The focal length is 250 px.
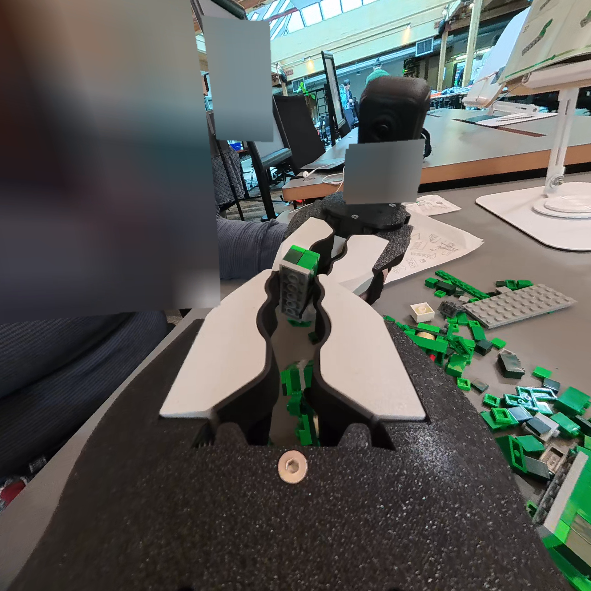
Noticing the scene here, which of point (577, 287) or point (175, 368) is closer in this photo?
point (175, 368)

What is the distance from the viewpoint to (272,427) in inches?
7.21

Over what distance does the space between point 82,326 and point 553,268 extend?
50.5 centimetres

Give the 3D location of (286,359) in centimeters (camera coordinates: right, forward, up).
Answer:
(-0.9, 23.5, -6.0)

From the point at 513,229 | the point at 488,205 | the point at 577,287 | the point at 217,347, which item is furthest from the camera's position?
the point at 488,205

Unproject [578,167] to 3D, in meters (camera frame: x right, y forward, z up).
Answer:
(0.546, 0.478, 0.246)

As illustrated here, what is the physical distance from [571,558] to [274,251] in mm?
324

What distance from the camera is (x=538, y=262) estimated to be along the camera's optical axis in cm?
27.7

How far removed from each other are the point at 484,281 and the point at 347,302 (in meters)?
0.248

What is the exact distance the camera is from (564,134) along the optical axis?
358mm

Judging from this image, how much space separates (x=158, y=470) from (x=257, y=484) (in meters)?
0.020

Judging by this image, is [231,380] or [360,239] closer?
[231,380]

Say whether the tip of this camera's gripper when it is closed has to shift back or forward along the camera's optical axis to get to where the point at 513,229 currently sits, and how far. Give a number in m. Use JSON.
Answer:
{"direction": "forward", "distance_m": 0.201}

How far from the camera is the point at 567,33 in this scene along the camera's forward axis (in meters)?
0.289

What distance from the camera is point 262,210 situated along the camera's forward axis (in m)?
3.237

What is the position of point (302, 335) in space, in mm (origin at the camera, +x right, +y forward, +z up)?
(7, 256, -42)

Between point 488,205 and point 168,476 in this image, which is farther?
point 488,205

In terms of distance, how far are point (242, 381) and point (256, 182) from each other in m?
4.524

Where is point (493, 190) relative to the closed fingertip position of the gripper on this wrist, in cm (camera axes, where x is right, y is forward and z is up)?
(37.9, 33.1, 19.0)

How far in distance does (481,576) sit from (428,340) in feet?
0.576

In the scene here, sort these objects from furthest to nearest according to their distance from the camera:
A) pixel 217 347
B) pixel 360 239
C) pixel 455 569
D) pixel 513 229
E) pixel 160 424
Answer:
1. pixel 513 229
2. pixel 360 239
3. pixel 217 347
4. pixel 160 424
5. pixel 455 569

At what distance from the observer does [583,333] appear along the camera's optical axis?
0.196m

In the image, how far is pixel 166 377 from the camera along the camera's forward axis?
71 millimetres

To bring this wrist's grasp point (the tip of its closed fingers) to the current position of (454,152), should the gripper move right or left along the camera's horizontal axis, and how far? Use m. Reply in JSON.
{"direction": "right", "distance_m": 0.381}

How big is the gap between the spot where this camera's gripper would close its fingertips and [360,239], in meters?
0.071

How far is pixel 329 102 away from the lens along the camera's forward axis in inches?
49.67

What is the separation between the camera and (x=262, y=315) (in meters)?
0.097
